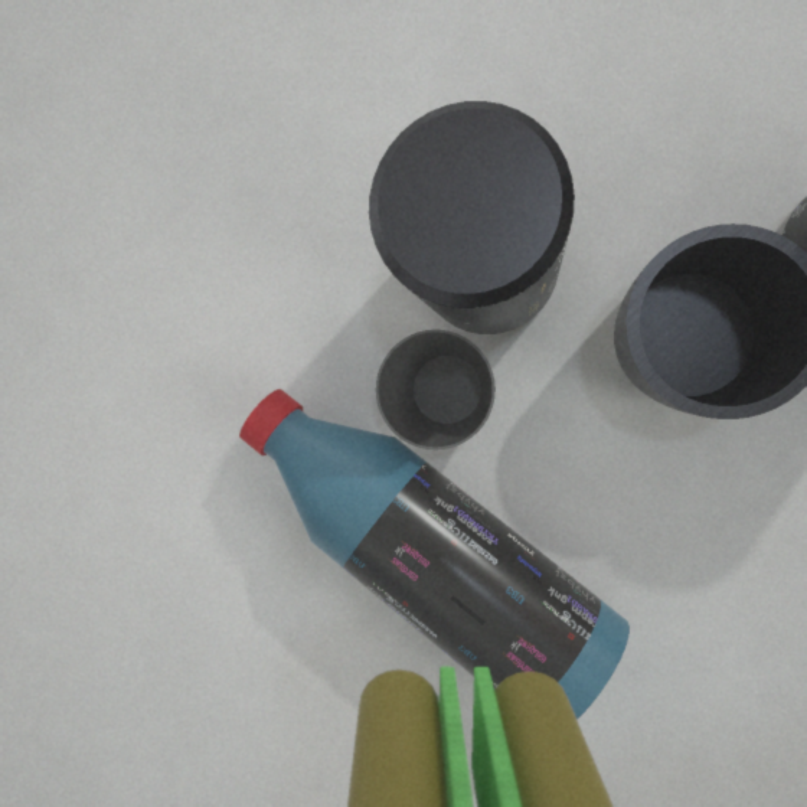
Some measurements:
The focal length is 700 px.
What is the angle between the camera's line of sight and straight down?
about 10°
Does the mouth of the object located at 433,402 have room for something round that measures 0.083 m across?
no
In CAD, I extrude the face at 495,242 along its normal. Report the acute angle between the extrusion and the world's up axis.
about 0°
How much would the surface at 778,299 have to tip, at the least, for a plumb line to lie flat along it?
about 3°
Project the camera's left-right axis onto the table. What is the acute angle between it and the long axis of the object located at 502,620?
about 37°
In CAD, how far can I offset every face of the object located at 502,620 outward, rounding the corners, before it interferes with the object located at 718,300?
about 0.082 m
